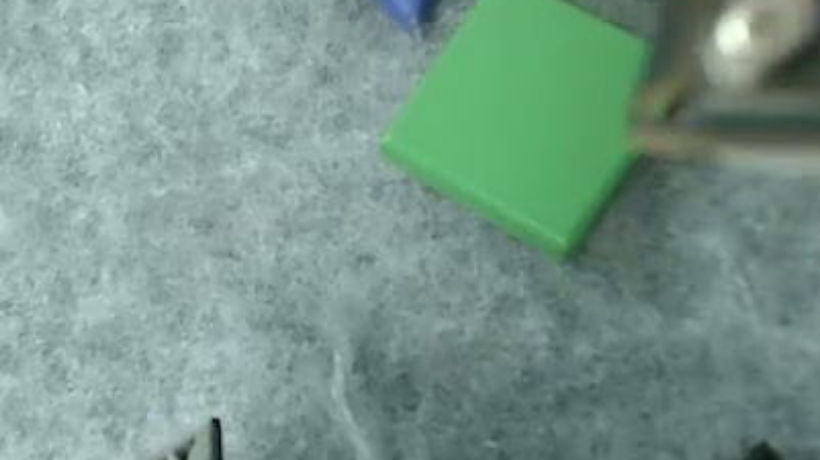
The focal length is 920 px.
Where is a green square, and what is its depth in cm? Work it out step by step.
Position in the image: (512, 123)
Edges: (473, 208), (586, 15)
Size in pixels = sqrt((586 - 473)^2 + (208 - 15)^2) = 224 px
Real size: about 3.5 cm
Distance = focal length * real size / size in pixels = 920 * 3.5 / 224 = 14.4 cm
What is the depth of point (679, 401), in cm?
14.0
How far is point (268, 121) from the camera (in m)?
0.17
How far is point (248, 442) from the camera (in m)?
0.15
